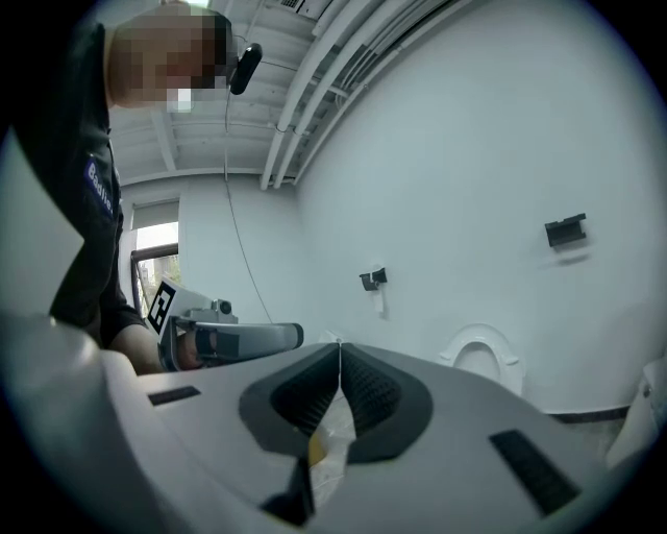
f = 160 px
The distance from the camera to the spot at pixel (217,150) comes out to 1380 mm.
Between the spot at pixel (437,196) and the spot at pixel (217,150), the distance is 2331 mm.
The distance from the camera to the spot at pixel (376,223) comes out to 1121 mm.
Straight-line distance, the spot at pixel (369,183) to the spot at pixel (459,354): 1187 mm.
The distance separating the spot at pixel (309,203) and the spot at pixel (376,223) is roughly 1106 mm.
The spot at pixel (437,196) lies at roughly 743 mm from the camera.
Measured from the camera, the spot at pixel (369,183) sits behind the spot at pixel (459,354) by 621 mm.
